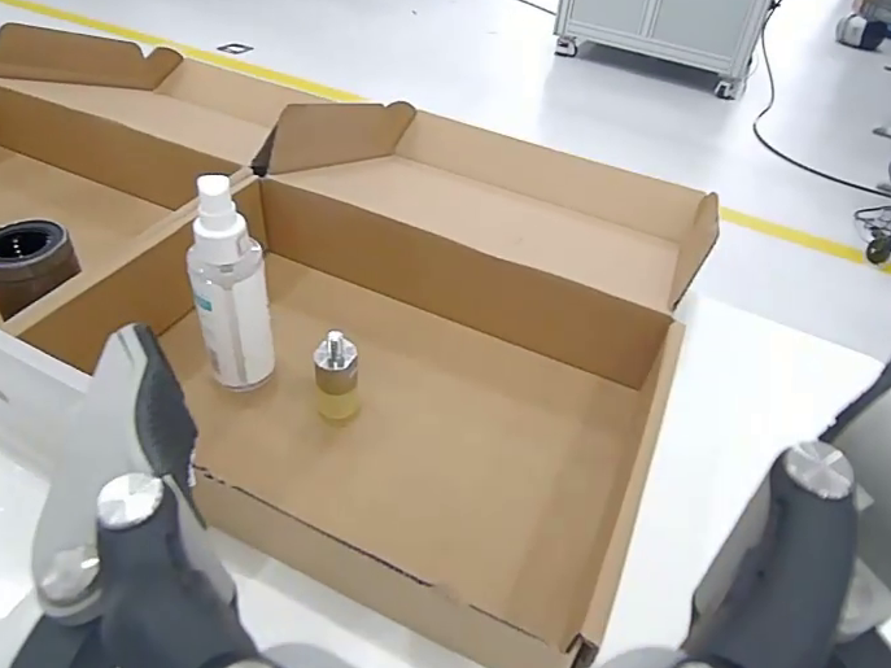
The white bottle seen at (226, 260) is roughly 0.038 m across.
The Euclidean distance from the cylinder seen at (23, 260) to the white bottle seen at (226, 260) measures 0.135 m.
